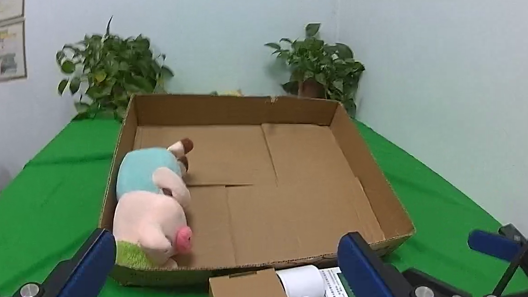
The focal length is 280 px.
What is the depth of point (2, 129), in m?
1.239
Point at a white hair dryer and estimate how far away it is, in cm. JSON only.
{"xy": [303, 285], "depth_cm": 27.8}
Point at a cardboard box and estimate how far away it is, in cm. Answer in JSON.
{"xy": [282, 175], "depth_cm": 48.6}
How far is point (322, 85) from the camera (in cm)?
113.5
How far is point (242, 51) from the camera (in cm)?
127.2
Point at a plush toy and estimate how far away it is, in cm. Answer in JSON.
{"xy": [150, 229], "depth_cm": 28.4}
